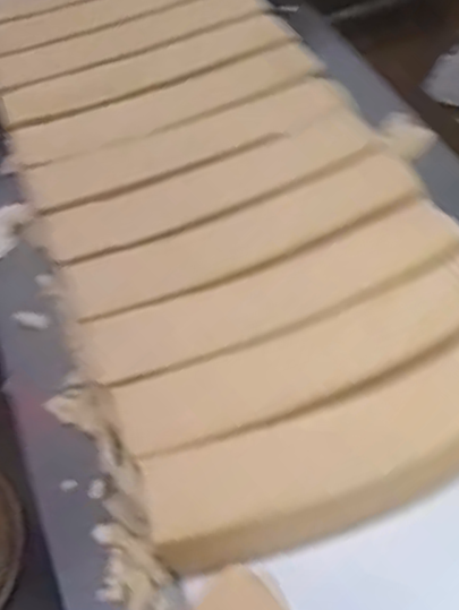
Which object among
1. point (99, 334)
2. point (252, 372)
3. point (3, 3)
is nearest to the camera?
point (252, 372)

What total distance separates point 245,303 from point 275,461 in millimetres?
175

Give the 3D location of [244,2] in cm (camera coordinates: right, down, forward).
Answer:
(1.9, -42.0, 115.7)

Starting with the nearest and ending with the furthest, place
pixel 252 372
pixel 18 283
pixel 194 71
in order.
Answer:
pixel 252 372 → pixel 18 283 → pixel 194 71

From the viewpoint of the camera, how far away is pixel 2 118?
1.135 metres

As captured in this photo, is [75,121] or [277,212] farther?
[75,121]

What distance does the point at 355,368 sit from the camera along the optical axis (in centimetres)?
74.2

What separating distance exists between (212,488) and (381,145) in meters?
0.431

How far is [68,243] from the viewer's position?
3.075 feet

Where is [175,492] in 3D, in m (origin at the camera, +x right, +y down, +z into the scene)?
(-0.041, 0.144, 0.697)

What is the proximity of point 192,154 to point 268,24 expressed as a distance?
271 millimetres

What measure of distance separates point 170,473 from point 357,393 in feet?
0.541

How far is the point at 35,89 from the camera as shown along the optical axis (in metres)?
1.121

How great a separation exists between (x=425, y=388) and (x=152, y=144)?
44.7 centimetres

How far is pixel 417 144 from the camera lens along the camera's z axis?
3.156 feet

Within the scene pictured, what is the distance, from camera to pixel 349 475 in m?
0.684

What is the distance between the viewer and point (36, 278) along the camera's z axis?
0.953 meters

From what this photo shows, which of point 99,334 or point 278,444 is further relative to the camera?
point 99,334

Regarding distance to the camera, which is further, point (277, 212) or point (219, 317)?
point (277, 212)

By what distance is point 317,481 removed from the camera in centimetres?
68.4

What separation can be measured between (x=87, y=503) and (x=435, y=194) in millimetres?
474

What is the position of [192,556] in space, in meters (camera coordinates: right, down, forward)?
(-0.027, 0.191, 0.697)

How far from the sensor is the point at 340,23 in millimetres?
2269
